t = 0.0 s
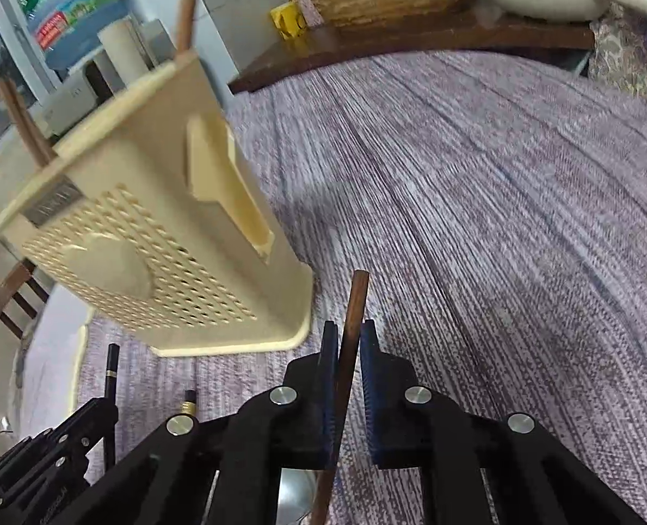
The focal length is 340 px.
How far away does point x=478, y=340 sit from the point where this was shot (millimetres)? 153 mm
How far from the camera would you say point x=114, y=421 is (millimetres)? 161 mm
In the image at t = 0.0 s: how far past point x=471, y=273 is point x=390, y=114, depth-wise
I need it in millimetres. 138 mm
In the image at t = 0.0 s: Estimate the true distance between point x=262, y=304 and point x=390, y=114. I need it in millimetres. 252 mm
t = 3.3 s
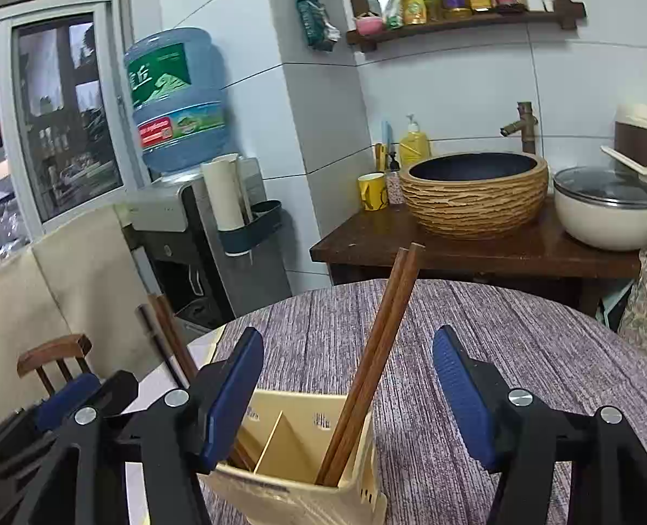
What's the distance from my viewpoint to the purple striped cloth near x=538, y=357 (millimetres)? 352 mm
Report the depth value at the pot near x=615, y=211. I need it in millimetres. 423 mm
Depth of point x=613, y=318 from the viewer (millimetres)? 509 mm
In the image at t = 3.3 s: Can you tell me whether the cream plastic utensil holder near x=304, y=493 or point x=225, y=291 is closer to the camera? the cream plastic utensil holder near x=304, y=493
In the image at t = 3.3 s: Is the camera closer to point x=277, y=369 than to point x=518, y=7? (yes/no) yes
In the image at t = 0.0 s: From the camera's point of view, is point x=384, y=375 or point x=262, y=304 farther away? point x=262, y=304
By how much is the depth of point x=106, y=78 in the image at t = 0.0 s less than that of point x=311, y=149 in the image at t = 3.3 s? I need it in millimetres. 311 mm
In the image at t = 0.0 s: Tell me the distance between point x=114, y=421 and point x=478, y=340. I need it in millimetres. 216 mm
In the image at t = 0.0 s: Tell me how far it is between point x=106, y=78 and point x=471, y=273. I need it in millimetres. 787 mm
